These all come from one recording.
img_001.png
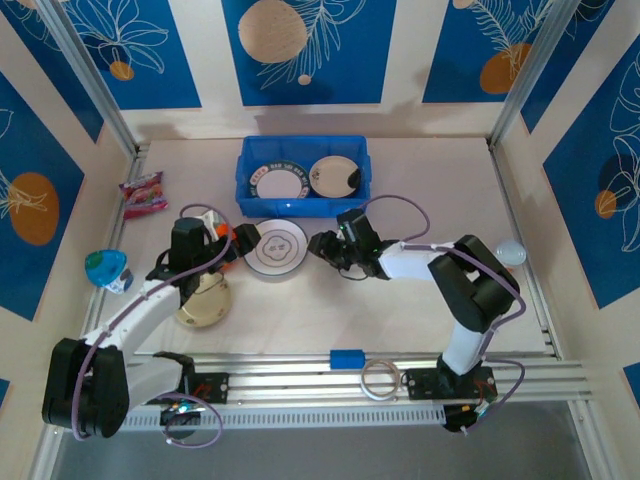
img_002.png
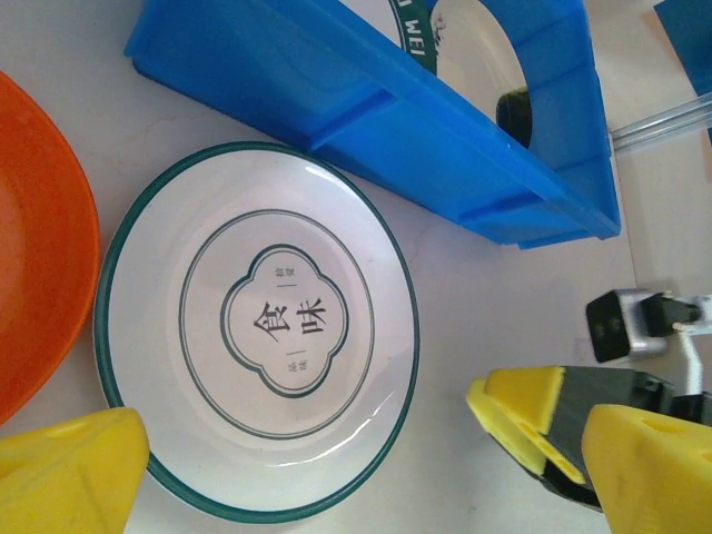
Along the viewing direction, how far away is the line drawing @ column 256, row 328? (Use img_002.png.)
8.4 inches.
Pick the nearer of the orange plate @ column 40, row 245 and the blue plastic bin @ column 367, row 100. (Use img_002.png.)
The orange plate.
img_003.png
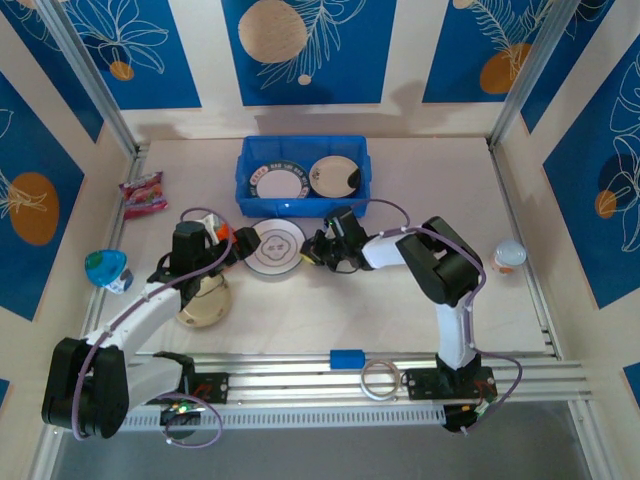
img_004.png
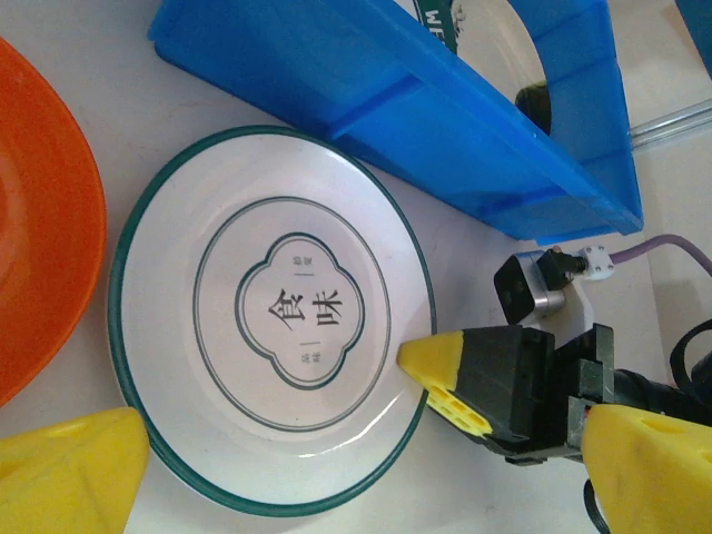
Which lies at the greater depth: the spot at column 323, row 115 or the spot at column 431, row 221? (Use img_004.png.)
The spot at column 431, row 221.
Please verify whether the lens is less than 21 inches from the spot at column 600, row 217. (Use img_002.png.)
Yes.
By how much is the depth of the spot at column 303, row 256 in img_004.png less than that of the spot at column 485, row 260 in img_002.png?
6.2 inches.
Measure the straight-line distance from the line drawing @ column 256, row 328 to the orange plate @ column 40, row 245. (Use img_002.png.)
3.7 inches.
